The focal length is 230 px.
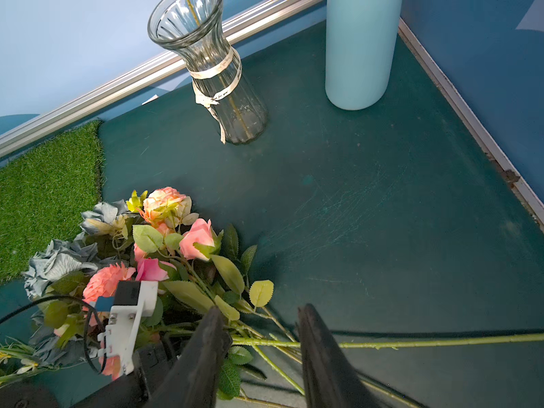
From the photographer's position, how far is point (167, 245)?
35.3 centimetres

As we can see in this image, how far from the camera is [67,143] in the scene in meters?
0.564

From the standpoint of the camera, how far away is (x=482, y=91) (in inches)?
13.60

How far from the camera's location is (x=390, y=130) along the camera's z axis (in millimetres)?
380

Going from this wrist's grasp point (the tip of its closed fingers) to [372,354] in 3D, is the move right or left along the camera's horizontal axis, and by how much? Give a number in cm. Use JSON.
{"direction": "right", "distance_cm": 12.4}

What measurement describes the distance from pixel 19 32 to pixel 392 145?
68.6 cm

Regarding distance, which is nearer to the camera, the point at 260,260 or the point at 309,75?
the point at 260,260

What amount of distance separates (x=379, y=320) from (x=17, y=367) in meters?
0.622

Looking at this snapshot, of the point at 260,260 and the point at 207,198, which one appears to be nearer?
the point at 260,260

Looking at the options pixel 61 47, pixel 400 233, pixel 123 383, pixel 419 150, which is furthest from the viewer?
pixel 61 47

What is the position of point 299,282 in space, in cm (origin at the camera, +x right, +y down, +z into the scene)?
(3.8, 10.6, 34.1)

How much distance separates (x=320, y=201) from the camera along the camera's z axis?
37.1cm

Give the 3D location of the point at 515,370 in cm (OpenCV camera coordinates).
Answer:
(25.3, 16.3, 26.7)

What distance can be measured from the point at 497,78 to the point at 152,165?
0.590 meters

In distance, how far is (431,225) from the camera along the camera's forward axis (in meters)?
0.326

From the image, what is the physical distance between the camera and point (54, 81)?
1.489 ft

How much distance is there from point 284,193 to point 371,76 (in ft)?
0.677

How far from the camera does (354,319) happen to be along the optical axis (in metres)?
0.311

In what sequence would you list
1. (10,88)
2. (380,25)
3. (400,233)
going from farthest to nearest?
(10,88) > (400,233) > (380,25)

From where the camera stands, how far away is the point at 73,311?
0.309 metres

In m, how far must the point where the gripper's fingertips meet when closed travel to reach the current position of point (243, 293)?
0.271

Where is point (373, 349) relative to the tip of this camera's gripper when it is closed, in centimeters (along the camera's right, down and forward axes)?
(12.6, 11.8, 20.1)

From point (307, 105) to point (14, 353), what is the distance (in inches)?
27.10

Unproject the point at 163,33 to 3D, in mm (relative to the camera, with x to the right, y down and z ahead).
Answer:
(-137, -199, 268)

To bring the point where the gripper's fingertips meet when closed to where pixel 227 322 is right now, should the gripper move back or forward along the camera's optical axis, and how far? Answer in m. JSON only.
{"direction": "forward", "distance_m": 0.217}

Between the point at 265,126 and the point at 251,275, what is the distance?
254mm

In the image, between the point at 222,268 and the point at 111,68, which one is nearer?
the point at 222,268
